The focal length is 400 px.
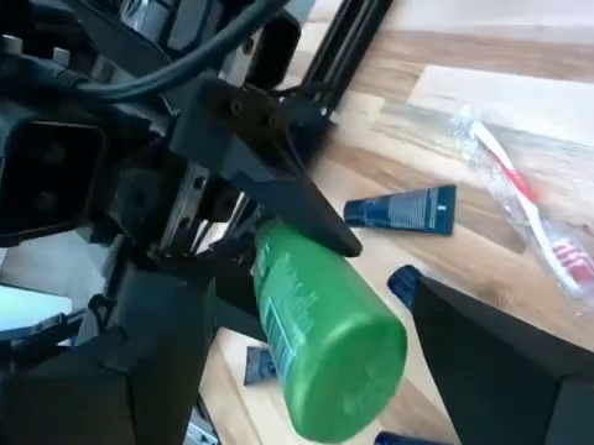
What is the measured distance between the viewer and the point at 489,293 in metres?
0.31

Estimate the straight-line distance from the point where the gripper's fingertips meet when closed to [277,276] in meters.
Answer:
0.02

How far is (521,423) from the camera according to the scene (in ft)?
0.22

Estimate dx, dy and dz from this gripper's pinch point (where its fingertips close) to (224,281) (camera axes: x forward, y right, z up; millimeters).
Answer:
(68, -37, -7)

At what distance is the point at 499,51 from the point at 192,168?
32.1cm

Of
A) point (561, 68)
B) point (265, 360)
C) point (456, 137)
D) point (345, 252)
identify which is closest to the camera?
point (345, 252)

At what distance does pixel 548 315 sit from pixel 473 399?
0.784 ft

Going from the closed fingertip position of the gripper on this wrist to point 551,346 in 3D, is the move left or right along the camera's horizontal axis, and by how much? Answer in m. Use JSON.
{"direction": "right", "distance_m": 0.038}

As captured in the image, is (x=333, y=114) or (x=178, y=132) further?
(x=333, y=114)

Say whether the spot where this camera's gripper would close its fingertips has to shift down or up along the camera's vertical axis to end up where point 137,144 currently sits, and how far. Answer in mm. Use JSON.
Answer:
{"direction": "up", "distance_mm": 51}

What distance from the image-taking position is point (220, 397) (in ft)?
1.69

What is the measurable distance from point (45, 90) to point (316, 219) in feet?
0.35

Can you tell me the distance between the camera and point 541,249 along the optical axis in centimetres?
29.0

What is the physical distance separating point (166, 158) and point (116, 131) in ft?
0.07

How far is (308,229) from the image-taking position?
0.14m

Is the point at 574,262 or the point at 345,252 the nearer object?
the point at 345,252

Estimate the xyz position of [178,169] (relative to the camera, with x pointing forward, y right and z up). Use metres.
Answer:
(0.173, -0.052, 0.023)

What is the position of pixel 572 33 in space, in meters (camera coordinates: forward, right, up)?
(0.321, 0.212, 0.146)

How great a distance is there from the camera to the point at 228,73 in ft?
0.52

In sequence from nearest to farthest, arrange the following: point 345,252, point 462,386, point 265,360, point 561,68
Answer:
point 462,386 → point 345,252 → point 561,68 → point 265,360

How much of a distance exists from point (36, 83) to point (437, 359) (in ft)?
0.50

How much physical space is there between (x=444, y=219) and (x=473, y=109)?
0.343 ft

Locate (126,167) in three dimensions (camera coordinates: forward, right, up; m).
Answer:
(0.161, -0.070, 0.022)

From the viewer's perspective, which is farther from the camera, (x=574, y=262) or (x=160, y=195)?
(x=574, y=262)

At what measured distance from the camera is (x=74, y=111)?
14.2 cm

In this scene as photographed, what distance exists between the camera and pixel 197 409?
534mm

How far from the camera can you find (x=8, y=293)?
3.69m
